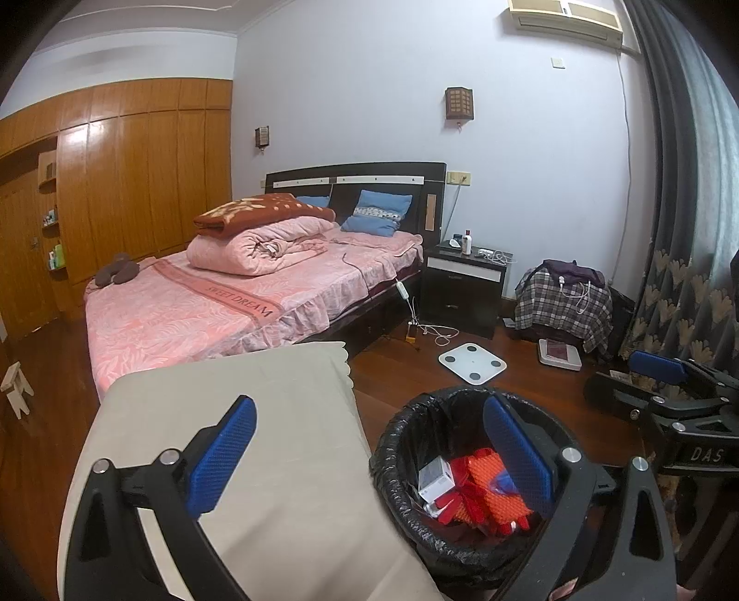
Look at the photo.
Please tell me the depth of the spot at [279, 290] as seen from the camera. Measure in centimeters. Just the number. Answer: 111.8
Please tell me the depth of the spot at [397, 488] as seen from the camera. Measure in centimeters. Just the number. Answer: 29.6
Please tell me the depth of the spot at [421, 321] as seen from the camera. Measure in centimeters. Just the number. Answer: 178.1
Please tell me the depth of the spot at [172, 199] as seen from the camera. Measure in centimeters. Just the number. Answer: 247.8
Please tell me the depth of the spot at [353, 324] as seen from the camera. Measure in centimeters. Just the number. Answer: 137.0
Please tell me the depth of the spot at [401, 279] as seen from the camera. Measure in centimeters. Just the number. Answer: 168.1
